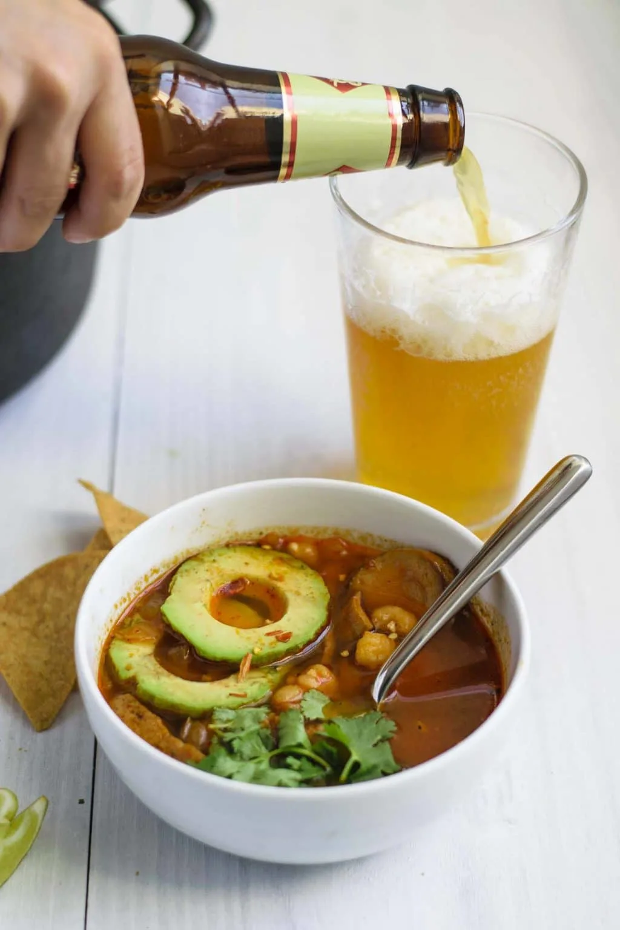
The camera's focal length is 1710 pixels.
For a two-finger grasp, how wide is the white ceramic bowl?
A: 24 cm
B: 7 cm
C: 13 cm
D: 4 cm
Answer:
C: 13 cm
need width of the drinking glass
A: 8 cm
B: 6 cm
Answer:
A: 8 cm
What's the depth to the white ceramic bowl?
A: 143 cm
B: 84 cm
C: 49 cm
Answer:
C: 49 cm
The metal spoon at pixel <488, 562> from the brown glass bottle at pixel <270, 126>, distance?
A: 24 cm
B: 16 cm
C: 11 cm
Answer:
B: 16 cm
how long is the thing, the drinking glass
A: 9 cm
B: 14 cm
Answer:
B: 14 cm
